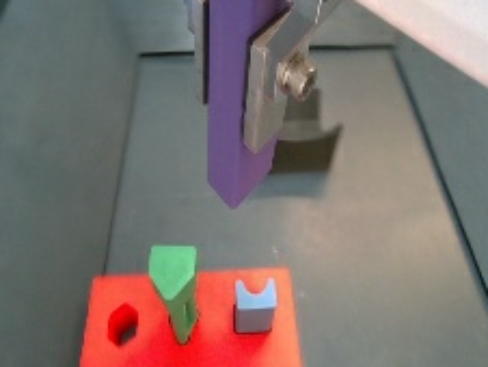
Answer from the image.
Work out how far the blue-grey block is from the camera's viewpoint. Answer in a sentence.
I'd estimate 329 mm.

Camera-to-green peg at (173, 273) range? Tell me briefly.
Close to 287 mm.

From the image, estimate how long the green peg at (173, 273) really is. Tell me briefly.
Probably 81 mm.

